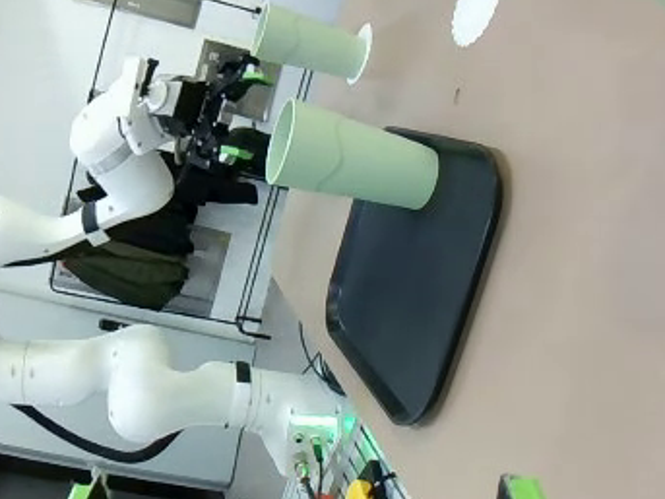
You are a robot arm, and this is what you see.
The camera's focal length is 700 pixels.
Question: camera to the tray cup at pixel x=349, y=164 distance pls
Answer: Approximately 65.4 centimeters.

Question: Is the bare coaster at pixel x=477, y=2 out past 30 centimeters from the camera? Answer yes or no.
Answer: Yes

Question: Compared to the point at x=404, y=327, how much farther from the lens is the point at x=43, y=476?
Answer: Depth difference is 375.1 centimeters.

